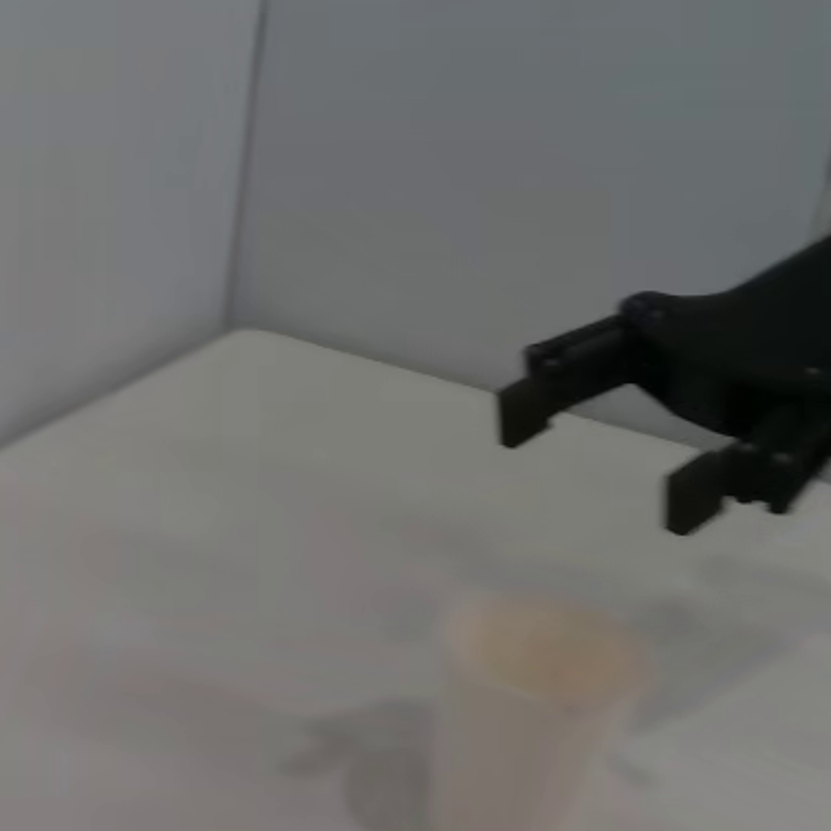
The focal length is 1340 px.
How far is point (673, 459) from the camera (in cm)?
89.3
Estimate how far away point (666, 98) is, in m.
0.846
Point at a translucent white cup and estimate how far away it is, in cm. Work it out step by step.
Position in the image: (494, 761)
Opposite edges: (437, 735), (604, 749)
Size in pixels = √((604 − 437)² + (749 − 735)²) = 168 px
Physical size ≈ 5.6 cm
Depth = focal length × physical size ÷ size in pixels = 1340 × 5.6 ÷ 168 = 44.7 cm
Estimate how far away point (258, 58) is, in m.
0.911
